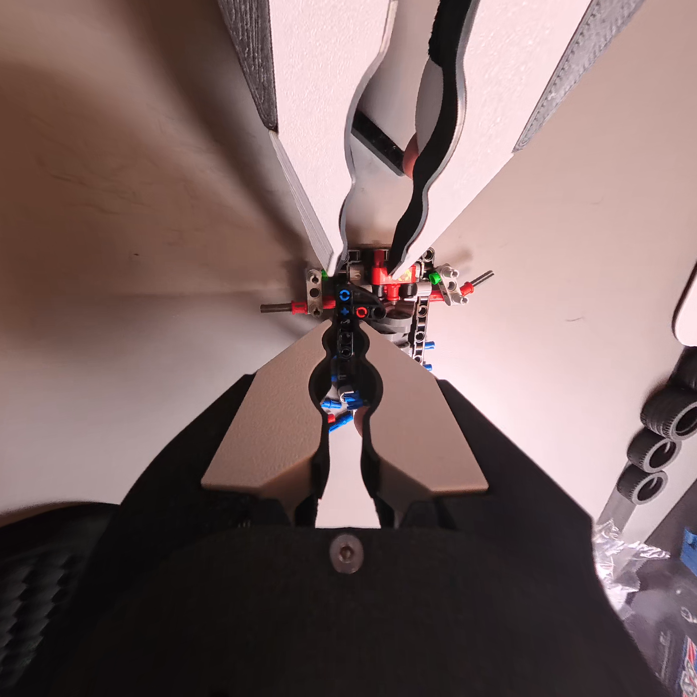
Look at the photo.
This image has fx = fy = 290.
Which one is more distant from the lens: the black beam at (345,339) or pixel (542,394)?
Of the black beam at (345,339) and pixel (542,394), the camera is farther from pixel (542,394).
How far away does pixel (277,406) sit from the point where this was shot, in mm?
The z-distance from the camera to pixel (277,406) is 84 millimeters.
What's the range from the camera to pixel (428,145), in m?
The distance between the lens and pixel (428,145) is 0.096 meters.
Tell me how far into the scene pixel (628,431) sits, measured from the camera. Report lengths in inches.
Looking through the camera, pixel (628,431) is about 10.7 inches away.
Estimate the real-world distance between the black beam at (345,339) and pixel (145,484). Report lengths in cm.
The distance separating the black beam at (345,339) and pixel (145,484) is roughly 9.5 centimeters.
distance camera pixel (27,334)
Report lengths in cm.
The camera is separated from pixel (27,334) by 14.5 centimeters.
